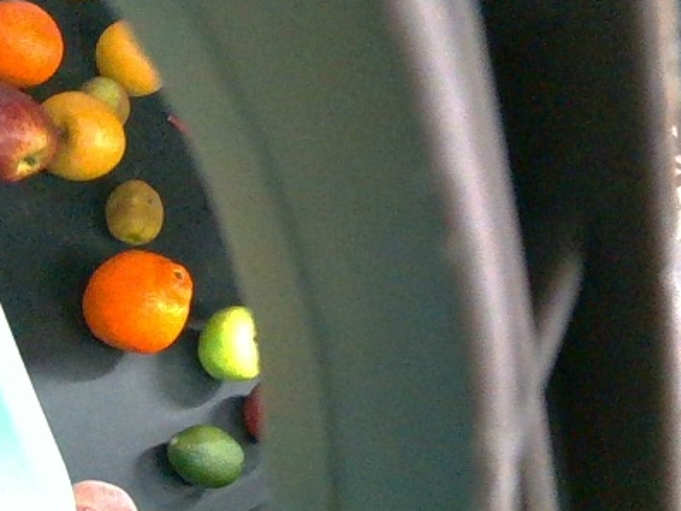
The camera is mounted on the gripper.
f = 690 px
What's the range from the camera to the point at (134, 381) in centimeters? Leave out the unit. -> 64.1
What's the range from the camera to the point at (57, 152) in centimeters? Leave out the unit. -> 62.2
What's the range from the camera to the point at (2, 382) in centimeters? Leave out the unit. -> 19.0
What's the range from the camera to the point at (126, 467) in centimeters? Leave out the unit. -> 59.3
What's the range from the camera to the point at (190, 443) in centimeters? Leave out the unit. -> 62.5
